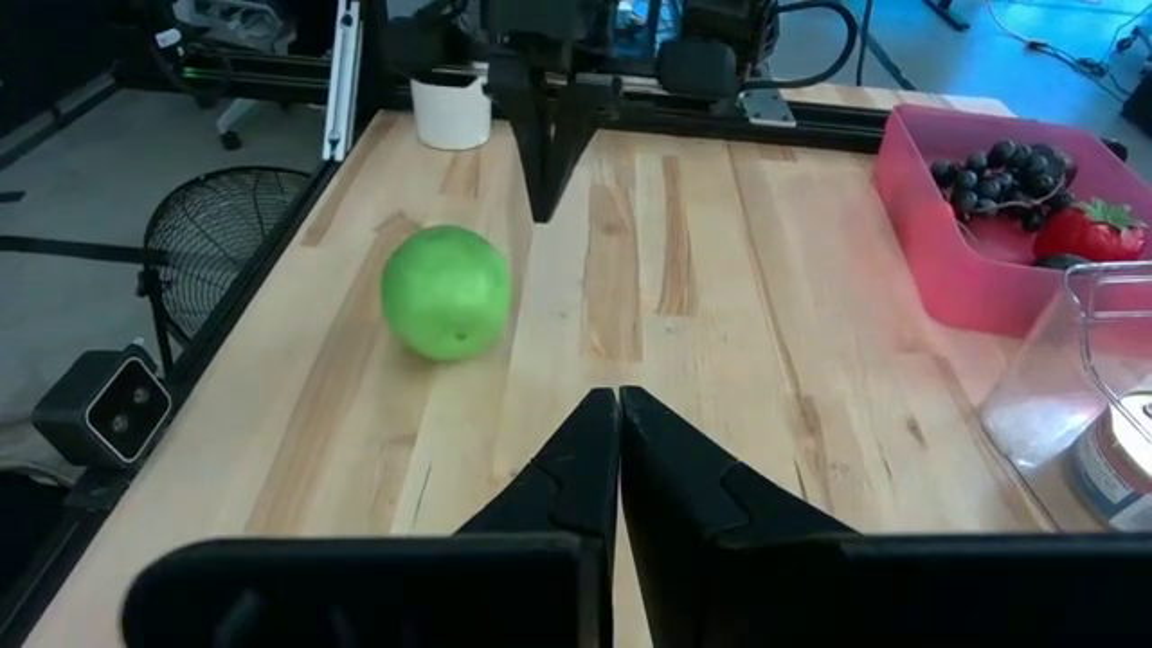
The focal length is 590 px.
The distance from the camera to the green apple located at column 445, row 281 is 13 inches.
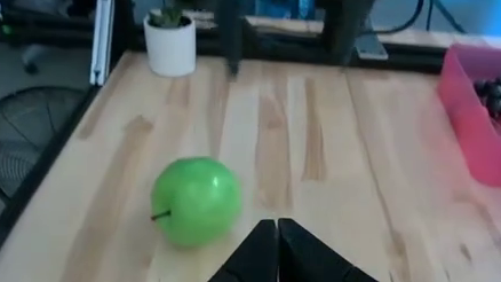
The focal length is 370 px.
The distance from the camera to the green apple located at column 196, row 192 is 13 inches.
